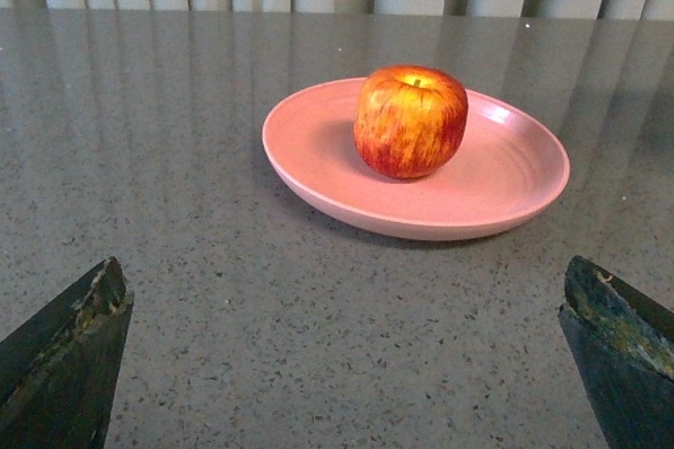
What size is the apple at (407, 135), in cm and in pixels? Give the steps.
Real size ≈ 7.3 cm
Edges: (400, 177), (420, 66)
Apparent size = √((420 − 400)² + (177 − 66)²) = 113 px
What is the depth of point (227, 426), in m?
0.20
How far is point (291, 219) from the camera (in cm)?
30.9
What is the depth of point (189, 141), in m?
0.40
